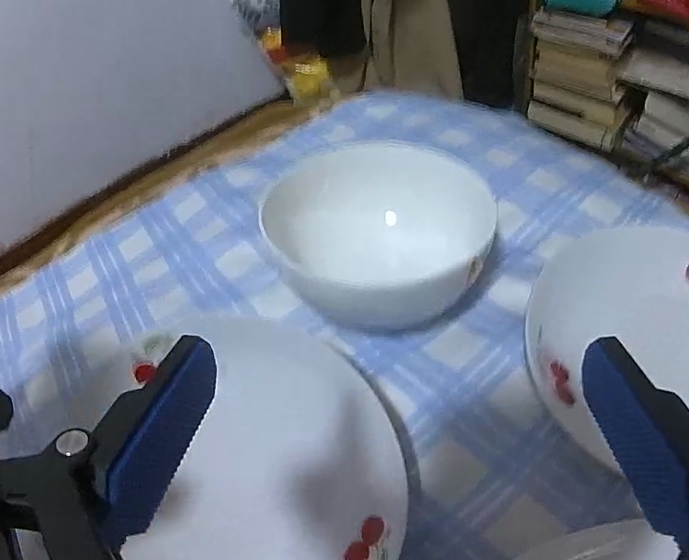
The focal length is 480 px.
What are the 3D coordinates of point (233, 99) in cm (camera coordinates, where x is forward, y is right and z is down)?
(112.0, -28.6, -43.9)

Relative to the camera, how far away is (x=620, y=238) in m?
0.267

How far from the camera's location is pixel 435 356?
267mm

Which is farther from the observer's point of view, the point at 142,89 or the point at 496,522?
the point at 142,89

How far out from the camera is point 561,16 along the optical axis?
28.00 inches

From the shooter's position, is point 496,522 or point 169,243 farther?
point 169,243

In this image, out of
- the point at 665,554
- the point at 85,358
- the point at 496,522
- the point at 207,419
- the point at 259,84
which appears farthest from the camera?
the point at 259,84

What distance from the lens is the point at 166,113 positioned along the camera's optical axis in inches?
40.74

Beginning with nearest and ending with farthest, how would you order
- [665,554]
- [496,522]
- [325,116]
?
[665,554] → [496,522] → [325,116]

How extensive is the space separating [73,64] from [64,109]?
3.99 inches

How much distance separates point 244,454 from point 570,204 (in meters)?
0.281

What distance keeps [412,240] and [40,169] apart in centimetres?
98.6

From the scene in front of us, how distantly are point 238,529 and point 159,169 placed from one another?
3.463 ft

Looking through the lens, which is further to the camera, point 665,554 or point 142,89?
point 142,89

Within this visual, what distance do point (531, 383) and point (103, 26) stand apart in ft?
3.353

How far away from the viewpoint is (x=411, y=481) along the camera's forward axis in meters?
0.222

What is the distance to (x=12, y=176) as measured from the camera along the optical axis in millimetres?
879

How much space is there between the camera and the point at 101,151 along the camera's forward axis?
3.252 feet

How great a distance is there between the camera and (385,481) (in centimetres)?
21.3

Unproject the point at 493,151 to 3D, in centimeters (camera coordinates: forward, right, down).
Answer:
(38.3, 12.6, -10.8)

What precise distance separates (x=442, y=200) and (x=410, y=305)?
91mm

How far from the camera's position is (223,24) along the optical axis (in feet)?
3.183

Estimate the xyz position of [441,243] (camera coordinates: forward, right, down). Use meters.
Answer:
(0.291, 0.059, -0.022)
